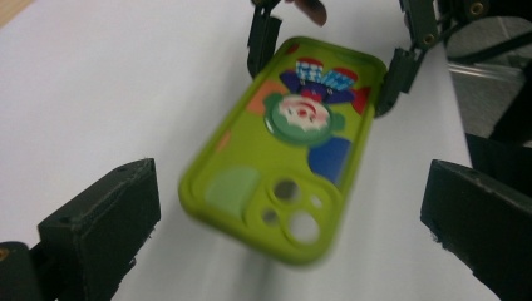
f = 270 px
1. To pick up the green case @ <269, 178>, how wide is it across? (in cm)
7.1
